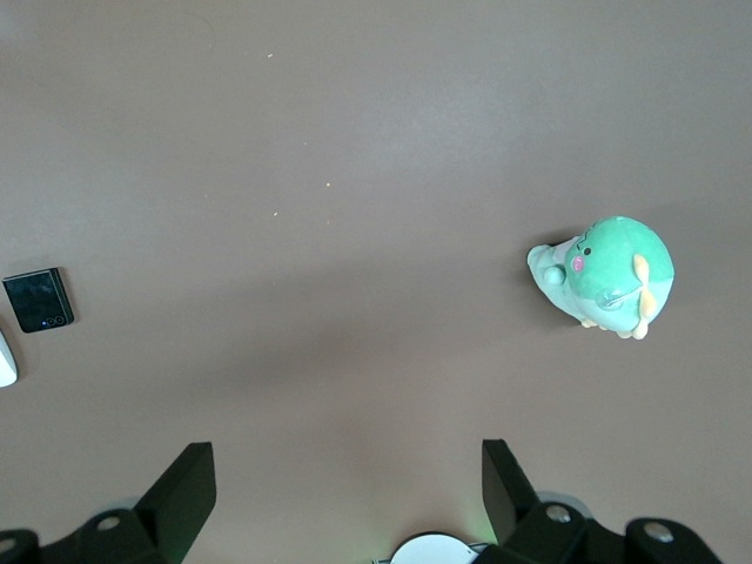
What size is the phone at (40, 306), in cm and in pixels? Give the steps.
True size ~ 8.4 cm
Edge pixels: (29, 272), (48, 329)
Apparent size = sqrt((48 - 29)**2 + (329 - 272)**2) = 60 px
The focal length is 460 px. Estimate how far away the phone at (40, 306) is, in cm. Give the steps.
Depth = focal length * true size / apparent size = 460 * 8.4 / 60 = 64.4 cm
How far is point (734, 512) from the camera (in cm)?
70.1
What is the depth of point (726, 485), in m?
0.691
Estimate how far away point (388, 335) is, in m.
0.654
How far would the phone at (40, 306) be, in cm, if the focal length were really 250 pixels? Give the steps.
Depth = focal length * true size / apparent size = 250 * 8.4 / 60 = 35.0 cm
